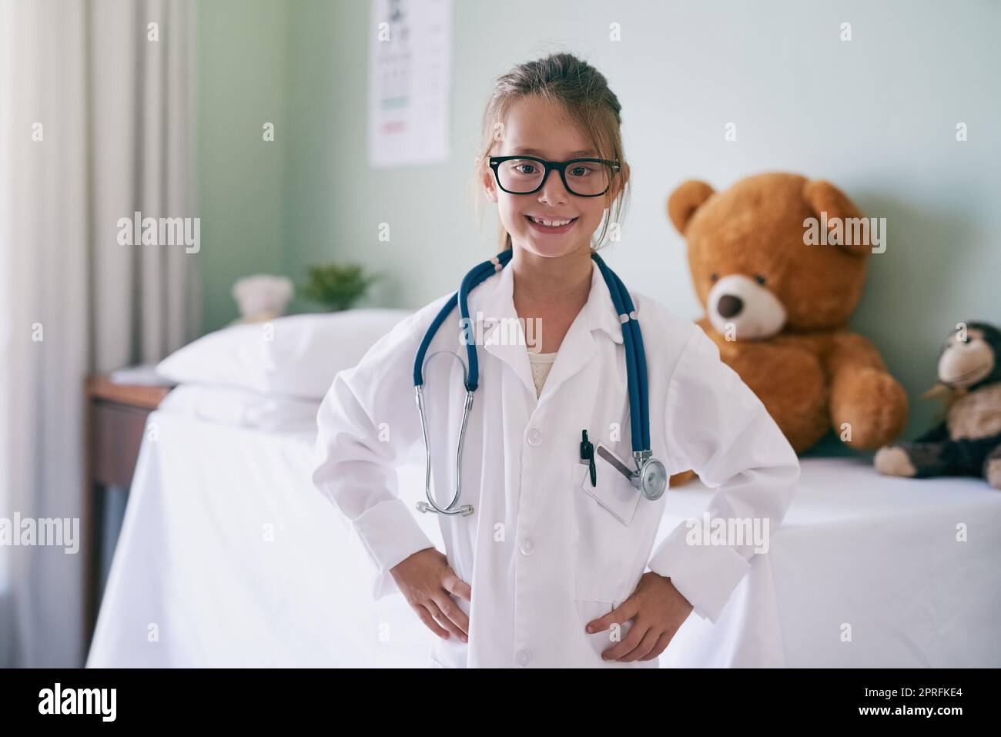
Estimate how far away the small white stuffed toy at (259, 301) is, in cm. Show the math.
Edges: (232, 294), (294, 294)
Physical size ≈ 16.9 cm
Size in the image = 294 - 232 = 62 px
Focal length ≈ 910 px
Depth = focal length · physical size / size in the image = 910 · 16.9 / 62 = 248.0 cm
